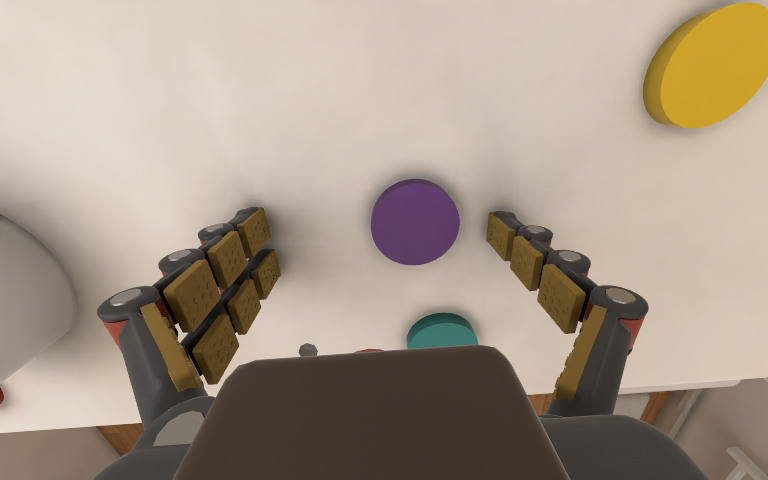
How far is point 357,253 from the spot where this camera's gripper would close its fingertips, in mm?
19

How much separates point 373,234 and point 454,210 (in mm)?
45

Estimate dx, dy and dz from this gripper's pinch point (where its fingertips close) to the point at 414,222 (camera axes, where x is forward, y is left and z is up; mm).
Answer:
(-10, -19, 8)

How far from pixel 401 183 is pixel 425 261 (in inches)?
1.85

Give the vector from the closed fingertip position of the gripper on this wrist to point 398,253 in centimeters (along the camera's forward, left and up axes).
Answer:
(-0.2, -1.0, -0.9)

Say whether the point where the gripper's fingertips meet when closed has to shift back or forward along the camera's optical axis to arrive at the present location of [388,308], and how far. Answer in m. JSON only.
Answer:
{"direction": "forward", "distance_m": 0.027}

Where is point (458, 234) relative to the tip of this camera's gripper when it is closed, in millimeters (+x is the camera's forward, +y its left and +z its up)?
(5, -46, 1)

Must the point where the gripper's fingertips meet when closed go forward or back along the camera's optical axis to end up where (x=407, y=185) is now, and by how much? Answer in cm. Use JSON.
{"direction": "back", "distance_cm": 1.9}

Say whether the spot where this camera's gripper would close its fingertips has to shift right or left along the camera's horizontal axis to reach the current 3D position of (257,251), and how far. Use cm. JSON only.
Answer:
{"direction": "left", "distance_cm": 6.3}

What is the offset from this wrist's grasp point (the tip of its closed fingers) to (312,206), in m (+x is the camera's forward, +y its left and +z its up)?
(-0.005, 0.037, 0.017)

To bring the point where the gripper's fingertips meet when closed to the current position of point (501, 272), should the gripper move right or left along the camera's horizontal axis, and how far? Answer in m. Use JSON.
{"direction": "right", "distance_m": 0.076}

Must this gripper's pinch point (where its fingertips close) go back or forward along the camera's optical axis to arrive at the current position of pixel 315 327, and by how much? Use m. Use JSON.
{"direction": "forward", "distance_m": 0.033}

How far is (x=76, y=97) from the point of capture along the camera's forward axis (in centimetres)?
13.7

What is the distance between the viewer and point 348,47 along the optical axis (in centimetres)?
13.2

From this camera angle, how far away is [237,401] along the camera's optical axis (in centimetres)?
2.8

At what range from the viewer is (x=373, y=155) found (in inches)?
6.00

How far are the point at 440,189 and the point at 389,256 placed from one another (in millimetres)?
47

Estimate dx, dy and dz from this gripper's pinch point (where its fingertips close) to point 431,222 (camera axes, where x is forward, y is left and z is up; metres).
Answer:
(-0.010, -0.028, 0.008)

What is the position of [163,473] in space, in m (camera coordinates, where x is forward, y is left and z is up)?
(0.042, 0.032, -0.033)

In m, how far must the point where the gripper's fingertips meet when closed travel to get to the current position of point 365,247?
0.013
